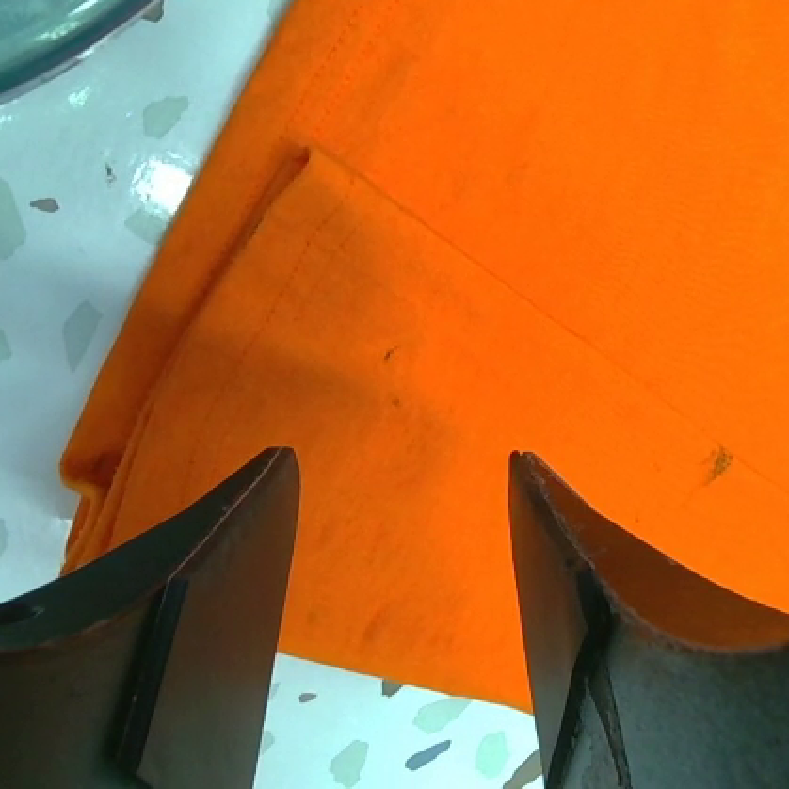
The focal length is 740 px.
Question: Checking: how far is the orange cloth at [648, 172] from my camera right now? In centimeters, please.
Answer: Around 22.8 cm

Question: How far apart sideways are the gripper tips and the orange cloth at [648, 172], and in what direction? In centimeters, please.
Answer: Right 7.3 cm

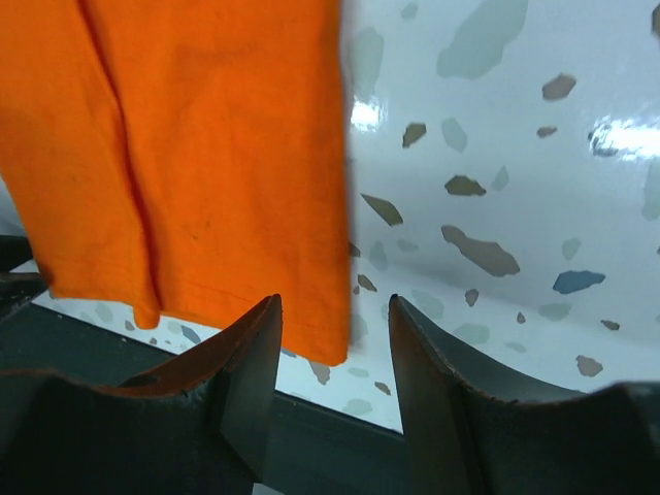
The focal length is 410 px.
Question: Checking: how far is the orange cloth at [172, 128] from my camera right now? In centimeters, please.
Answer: Around 17.0 cm

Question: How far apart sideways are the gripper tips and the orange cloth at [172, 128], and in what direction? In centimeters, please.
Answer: Left 6.8 cm

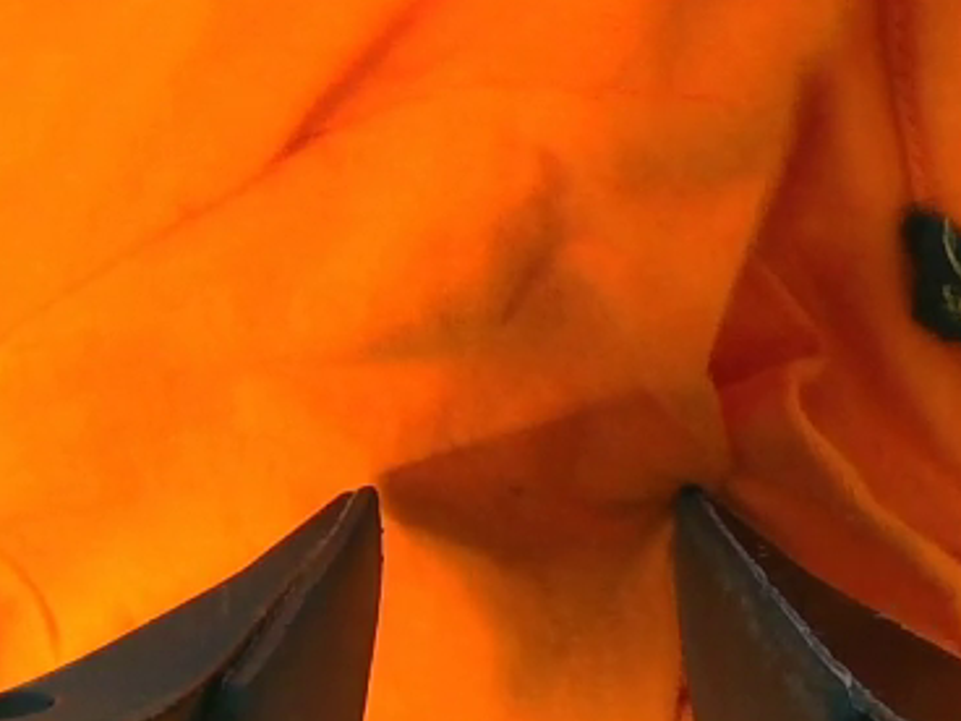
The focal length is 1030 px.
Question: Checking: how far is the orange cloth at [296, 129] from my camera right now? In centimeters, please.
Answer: Around 13.9 cm

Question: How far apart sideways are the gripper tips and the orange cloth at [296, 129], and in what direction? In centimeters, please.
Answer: Left 3.1 cm

